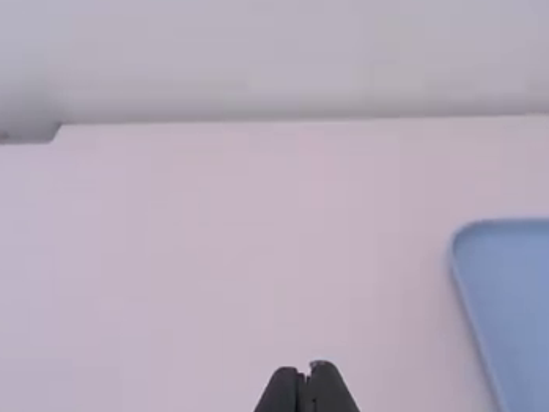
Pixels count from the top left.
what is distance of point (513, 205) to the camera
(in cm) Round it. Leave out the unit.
45
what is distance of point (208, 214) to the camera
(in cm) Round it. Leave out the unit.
45
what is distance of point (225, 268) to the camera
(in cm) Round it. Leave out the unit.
41
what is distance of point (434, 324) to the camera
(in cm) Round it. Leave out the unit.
36
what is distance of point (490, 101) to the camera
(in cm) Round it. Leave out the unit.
58
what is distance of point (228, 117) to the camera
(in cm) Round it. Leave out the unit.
59
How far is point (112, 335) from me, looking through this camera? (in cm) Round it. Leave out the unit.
36
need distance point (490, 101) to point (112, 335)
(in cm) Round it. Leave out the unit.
41
